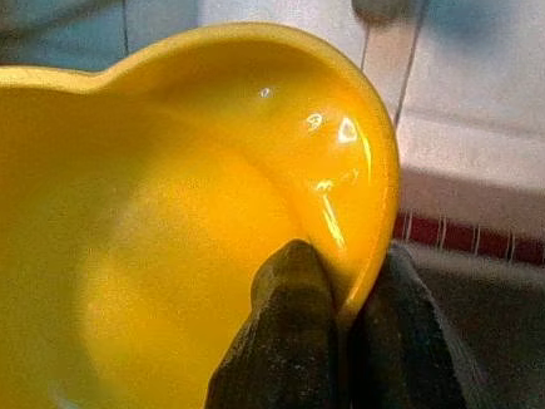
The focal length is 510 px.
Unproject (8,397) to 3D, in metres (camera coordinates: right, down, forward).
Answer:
(-0.068, 0.050, 0.129)

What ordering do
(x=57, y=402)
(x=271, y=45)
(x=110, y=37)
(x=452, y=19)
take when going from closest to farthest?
1. (x=271, y=45)
2. (x=57, y=402)
3. (x=452, y=19)
4. (x=110, y=37)

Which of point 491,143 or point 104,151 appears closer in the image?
point 104,151

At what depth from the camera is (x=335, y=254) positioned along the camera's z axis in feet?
0.284

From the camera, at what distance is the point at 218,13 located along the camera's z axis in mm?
331

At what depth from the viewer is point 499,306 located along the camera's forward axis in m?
0.275

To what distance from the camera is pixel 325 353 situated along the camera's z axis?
0.063 meters

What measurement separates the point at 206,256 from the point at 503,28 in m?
0.261

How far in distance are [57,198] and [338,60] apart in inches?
2.94

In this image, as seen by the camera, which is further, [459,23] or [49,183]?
[459,23]

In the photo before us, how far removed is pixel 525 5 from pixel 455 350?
0.289 metres

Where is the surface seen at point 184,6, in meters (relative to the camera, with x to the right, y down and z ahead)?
(-0.057, -0.127, 0.333)

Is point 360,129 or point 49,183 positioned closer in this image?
point 360,129

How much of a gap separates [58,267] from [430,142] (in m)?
0.274

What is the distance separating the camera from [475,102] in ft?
1.055

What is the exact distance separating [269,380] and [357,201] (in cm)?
3.8

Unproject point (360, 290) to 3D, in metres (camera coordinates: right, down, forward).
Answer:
(0.014, 0.013, 0.078)

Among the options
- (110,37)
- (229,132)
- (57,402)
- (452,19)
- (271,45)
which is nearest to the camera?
(271,45)

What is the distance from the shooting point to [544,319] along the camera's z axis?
268 mm

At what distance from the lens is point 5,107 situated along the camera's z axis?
3.59 inches

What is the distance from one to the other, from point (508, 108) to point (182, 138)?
274mm

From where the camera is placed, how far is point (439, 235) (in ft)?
0.940

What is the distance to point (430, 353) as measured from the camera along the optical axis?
63mm
